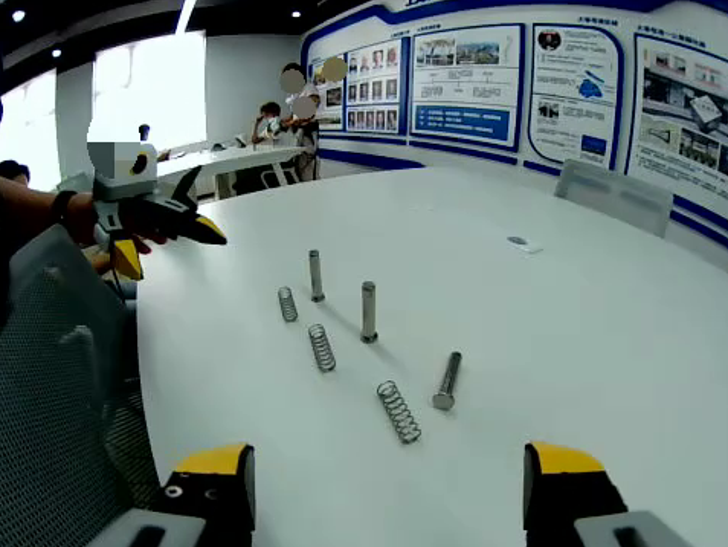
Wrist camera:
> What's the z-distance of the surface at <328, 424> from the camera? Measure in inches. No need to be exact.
8 inches
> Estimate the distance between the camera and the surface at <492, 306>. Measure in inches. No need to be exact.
14 inches
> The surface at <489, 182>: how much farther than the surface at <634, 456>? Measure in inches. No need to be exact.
36 inches
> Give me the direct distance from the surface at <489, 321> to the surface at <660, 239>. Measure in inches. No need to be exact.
33 inches
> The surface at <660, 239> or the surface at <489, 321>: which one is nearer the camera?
The surface at <489, 321>
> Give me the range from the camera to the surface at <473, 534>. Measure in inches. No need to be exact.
5 inches
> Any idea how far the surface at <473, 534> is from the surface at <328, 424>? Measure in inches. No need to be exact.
5 inches
